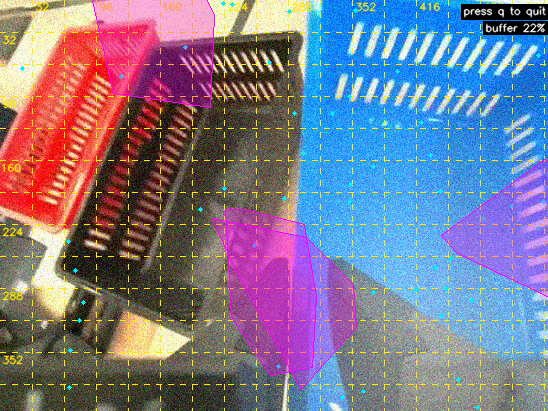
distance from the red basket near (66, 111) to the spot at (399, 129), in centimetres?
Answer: 27
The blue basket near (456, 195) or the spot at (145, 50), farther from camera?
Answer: spot at (145, 50)
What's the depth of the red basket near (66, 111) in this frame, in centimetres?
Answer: 33
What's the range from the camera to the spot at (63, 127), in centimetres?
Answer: 32
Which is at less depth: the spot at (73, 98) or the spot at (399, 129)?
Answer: spot at (399, 129)
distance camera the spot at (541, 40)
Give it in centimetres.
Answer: 17
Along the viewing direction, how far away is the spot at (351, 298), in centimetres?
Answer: 8
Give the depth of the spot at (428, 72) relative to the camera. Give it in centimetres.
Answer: 19
